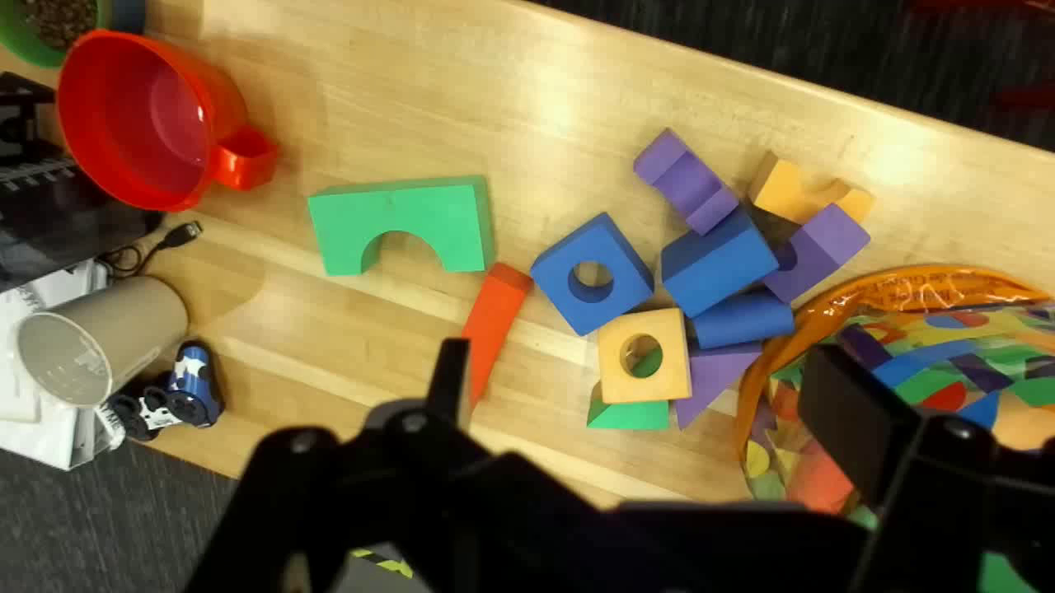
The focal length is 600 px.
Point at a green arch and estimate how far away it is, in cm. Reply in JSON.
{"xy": [405, 217], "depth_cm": 51.0}
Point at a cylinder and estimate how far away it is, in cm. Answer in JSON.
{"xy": [744, 319], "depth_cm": 48.7}
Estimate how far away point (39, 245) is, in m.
0.497
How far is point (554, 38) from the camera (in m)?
0.465
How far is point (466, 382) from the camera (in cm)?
13.7
